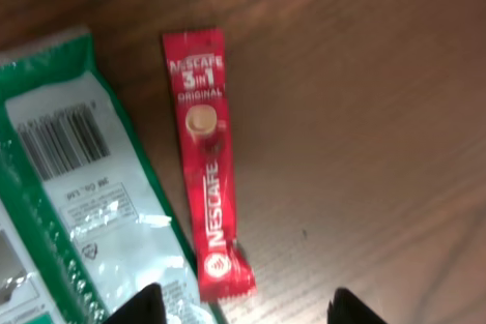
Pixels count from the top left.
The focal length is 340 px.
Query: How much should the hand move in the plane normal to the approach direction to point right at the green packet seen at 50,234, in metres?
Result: left 0.104, down 0.026
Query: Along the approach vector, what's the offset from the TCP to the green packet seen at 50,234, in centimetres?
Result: 7.3
